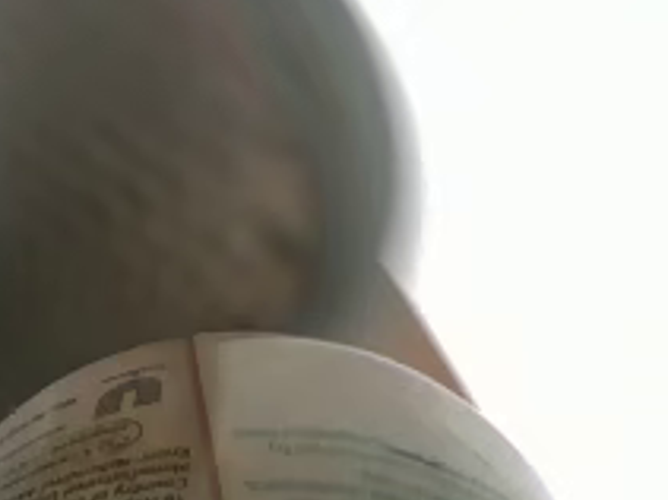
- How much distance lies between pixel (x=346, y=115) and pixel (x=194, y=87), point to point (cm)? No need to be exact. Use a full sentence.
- Between pixel (x=346, y=115) and pixel (x=194, y=87), the distance is 6 centimeters.
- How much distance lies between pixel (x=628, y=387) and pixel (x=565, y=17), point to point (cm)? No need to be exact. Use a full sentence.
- Between pixel (x=628, y=387) and pixel (x=565, y=17), the distance is 23 centimeters.
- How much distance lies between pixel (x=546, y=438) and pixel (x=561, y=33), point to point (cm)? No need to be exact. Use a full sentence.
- Between pixel (x=546, y=438) and pixel (x=561, y=33), the distance is 27 centimeters.
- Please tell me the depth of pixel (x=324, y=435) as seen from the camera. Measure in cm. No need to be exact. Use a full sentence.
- From the viewpoint of this photo, pixel (x=324, y=435) is 8 centimeters away.
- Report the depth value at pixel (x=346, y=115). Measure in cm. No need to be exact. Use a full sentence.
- Pixel (x=346, y=115) sits 32 centimeters from the camera.
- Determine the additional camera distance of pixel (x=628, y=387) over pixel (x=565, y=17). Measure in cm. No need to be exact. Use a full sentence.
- Relative to the camera, pixel (x=628, y=387) is deeper than pixel (x=565, y=17) by 9 centimeters.
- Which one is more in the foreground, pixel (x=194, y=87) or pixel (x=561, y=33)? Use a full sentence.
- Comparing pixel (x=194, y=87) and pixel (x=561, y=33), the smaller distance from the camera belongs to pixel (x=194, y=87).
